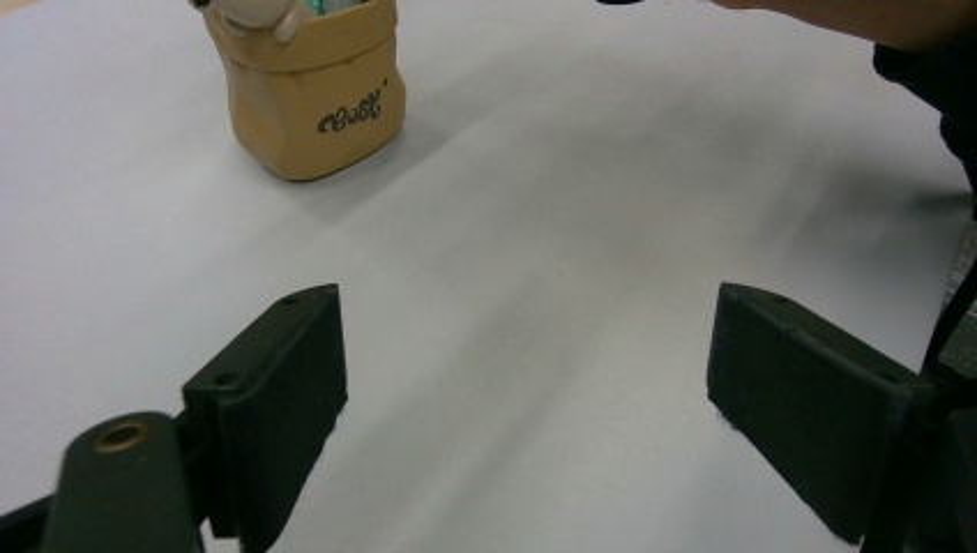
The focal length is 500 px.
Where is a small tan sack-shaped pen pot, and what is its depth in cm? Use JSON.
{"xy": [316, 95], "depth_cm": 20.9}
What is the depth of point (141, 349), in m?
0.19
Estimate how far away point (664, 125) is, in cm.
28.7
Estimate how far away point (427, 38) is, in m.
0.32
